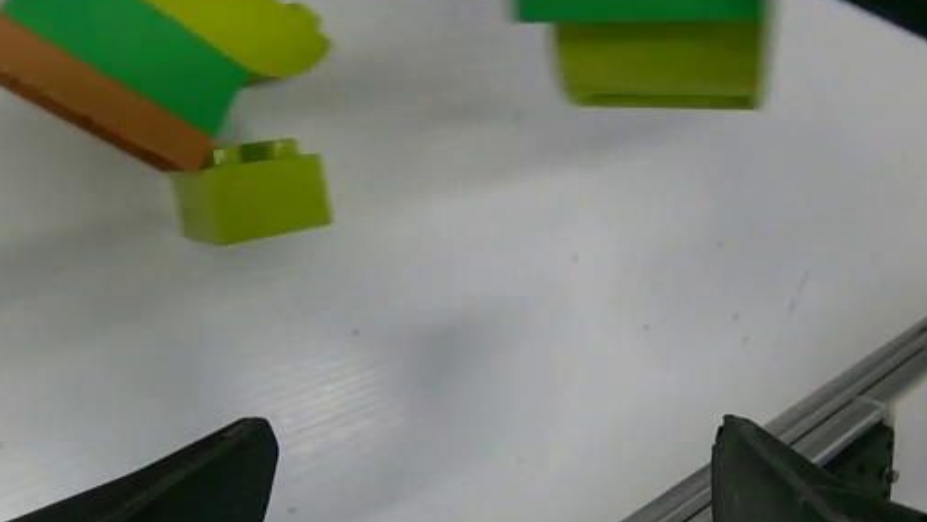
Q: Distance of the green lego near (258, 190) from the lens?
A: 18 cm
Q: What's the real length of the green lego near (258, 190), longest dimension?
A: 4 cm
